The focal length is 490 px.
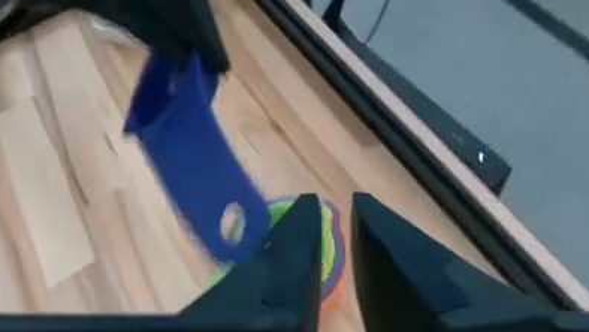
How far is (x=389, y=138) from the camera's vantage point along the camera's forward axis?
41.1cm

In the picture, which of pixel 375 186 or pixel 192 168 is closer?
pixel 192 168

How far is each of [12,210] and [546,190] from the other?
126.0 cm

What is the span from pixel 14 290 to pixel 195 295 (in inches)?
5.88

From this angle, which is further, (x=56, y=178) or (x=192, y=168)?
(x=56, y=178)

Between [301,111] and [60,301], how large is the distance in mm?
253

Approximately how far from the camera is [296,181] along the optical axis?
1.356 ft

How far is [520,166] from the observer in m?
1.329

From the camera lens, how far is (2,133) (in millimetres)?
470

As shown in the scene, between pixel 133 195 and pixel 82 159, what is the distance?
0.223 feet

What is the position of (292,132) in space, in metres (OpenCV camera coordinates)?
(-0.002, -0.031, 0.437)

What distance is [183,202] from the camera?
172 mm

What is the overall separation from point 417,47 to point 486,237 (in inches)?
51.60

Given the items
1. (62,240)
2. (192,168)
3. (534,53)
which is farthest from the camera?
(534,53)

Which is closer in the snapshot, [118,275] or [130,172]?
[118,275]

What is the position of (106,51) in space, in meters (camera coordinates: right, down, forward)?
(-0.202, -0.123, 0.509)

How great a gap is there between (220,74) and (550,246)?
1.241 m

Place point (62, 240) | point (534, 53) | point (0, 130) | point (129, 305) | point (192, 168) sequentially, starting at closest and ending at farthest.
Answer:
point (192, 168) → point (129, 305) → point (62, 240) → point (0, 130) → point (534, 53)

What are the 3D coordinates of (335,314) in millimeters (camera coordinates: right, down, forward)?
(29, 107, 359)

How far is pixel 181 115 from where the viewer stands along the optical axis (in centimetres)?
18.8

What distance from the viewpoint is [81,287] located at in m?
0.387

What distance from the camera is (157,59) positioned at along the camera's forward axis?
0.219m

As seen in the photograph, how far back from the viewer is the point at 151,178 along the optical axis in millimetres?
429
